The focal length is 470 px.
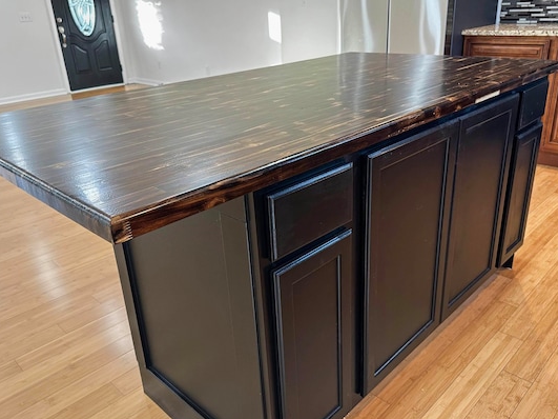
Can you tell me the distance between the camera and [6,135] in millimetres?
1169

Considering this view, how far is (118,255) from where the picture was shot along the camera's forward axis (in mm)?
1320

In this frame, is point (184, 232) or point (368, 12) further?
point (368, 12)

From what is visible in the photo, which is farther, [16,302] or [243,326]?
[16,302]

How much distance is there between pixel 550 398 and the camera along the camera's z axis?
4.73 feet

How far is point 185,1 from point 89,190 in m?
6.13

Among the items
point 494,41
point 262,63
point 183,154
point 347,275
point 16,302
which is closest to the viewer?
point 183,154

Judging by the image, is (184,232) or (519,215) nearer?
(184,232)

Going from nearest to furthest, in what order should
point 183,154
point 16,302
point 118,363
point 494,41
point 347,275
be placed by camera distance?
1. point 183,154
2. point 347,275
3. point 118,363
4. point 16,302
5. point 494,41

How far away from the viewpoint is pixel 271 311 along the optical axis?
0.97 metres

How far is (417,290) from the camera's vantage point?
4.79ft

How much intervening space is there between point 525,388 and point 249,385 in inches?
38.1

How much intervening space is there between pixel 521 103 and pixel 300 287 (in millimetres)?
1204

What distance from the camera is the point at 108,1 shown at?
7.17m

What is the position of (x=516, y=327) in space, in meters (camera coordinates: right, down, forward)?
(0.90, 0.45, 1.77)

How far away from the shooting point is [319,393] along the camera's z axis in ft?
3.89

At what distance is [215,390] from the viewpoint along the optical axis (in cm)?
121

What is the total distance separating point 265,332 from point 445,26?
2.97 m

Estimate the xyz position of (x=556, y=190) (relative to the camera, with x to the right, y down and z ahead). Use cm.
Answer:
(176, -12, 297)

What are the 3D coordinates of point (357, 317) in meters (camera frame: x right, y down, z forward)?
(0.21, 0.29, 1.25)

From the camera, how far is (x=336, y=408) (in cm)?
127

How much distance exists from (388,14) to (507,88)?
90.0 inches

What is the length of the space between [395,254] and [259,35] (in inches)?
181
